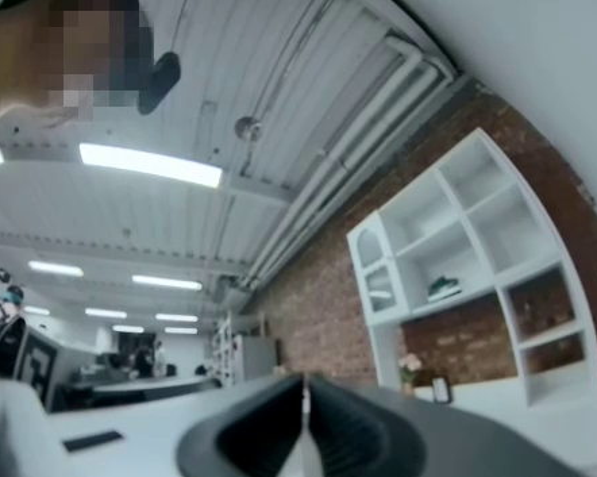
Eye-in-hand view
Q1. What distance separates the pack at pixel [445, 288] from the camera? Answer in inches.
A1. About 30.1 in

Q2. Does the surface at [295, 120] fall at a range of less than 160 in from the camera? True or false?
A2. True

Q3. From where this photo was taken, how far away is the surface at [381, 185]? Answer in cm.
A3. About 168.0 cm

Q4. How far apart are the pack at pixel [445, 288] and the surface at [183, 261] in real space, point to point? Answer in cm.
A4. About 363.8 cm

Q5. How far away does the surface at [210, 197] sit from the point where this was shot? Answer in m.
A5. About 2.352 m

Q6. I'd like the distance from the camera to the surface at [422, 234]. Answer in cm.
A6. About 117.0 cm

